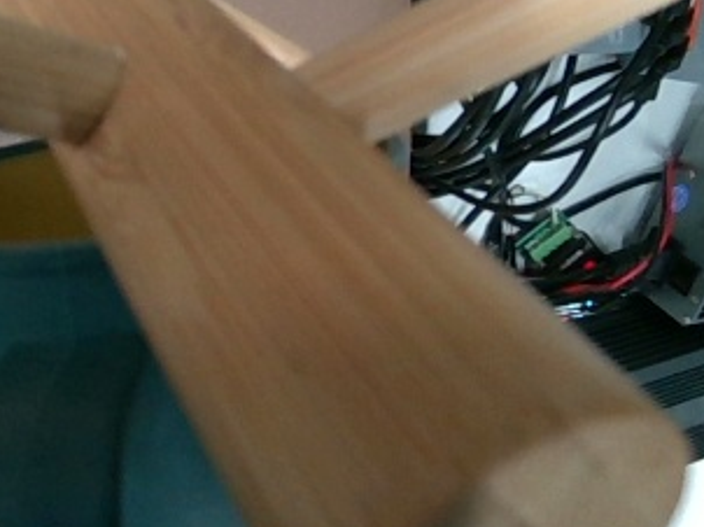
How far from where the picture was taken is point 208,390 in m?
0.07

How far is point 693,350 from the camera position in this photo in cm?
60.0

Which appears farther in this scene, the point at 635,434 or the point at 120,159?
the point at 120,159

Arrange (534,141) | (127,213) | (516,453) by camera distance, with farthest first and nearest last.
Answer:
(534,141), (127,213), (516,453)

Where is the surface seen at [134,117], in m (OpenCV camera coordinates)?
(-0.021, -0.014, 0.083)

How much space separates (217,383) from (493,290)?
0.80 inches

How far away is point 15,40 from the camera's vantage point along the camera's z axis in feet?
0.24

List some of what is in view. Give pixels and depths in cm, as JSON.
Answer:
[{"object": "wooden peg stand", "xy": [276, 287], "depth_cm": 6.5}]

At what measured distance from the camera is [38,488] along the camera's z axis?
3.29 inches

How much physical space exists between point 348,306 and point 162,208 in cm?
2.2

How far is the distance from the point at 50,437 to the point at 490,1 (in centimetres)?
5.7

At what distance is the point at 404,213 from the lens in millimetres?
68

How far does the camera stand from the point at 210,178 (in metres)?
0.07

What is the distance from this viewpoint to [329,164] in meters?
0.07

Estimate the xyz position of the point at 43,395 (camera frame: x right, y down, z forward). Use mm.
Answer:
(-30, 13, 88)

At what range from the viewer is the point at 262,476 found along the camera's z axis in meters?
0.06

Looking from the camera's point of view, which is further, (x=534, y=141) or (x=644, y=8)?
(x=534, y=141)

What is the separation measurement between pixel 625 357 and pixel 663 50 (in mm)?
217
